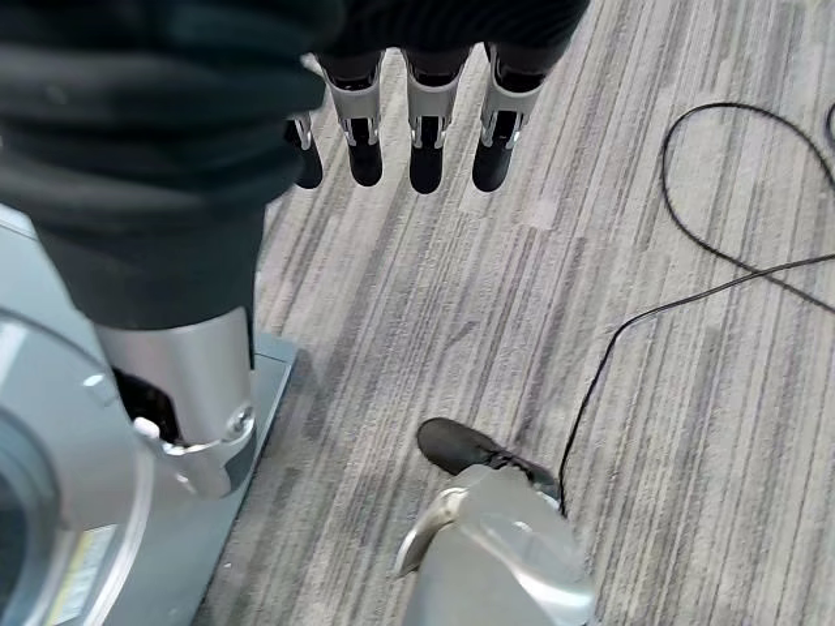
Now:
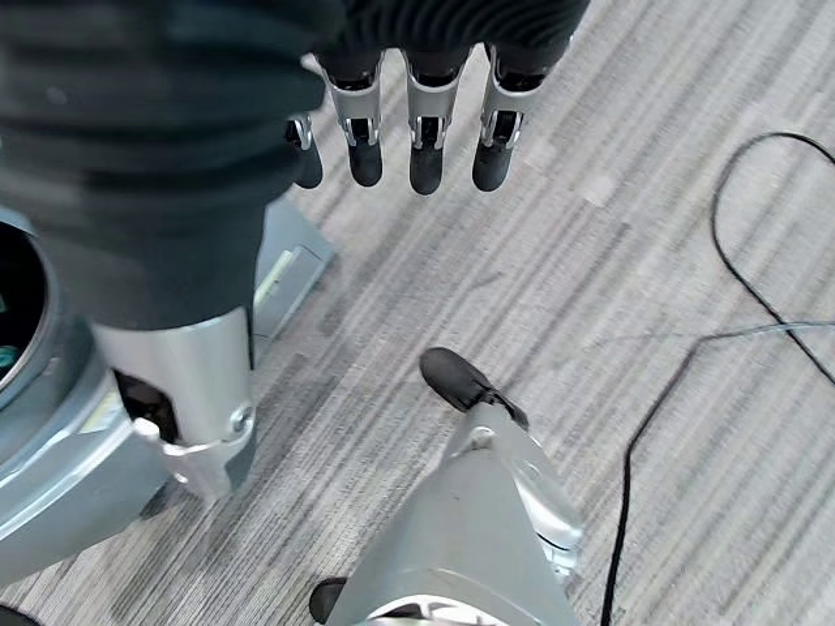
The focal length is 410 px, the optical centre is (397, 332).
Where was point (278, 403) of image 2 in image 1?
[280, 530]
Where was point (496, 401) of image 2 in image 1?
[507, 464]
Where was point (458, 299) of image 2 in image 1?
[437, 362]
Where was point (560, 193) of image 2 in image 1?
[505, 229]
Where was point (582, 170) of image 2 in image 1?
[520, 202]
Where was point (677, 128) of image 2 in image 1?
[598, 136]
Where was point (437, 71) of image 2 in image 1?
on the gripper
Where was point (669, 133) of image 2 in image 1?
[592, 143]
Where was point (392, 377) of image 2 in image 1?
[392, 466]
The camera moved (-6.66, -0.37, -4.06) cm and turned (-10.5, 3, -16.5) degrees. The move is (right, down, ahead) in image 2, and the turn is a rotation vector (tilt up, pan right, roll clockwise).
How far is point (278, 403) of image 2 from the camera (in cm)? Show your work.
Match in image 1: (280, 530)
Lens distortion: small
Without the rotation = (280, 530) rotated by (10.5, -3, 16.5) degrees = (225, 406)
Parallax in x = 225 - 278 = -53 px
Pixels from centre = 225 - 397 = -172 px
Depth = (focal length · move right - pixels from centre · move ahead) / parallax = (410 · (-6.66) - (-172) · (-4.06)) / (-53) = (-2730.6 - 698.32) / (-53) = -3428.92 / (-53) = 64.7 cm
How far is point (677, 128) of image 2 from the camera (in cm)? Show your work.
Match in image 1: (598, 136)
Lens distortion: small
Without the rotation = (598, 136) rotated by (10.5, -3, 16.5) degrees = (651, 113)
Parallax in x = 651 - 677 = -26 px
Pixels from centre = 651 - 397 = 254 px
Depth = (focal length · move right - pixels from centre · move ahead) / parallax = (410 · (-6.66) - 254 · (-4.06)) / (-26) = (-2730.6 - (-1031.24)) / (-26) = -1699.36 / (-26) = 65.4 cm
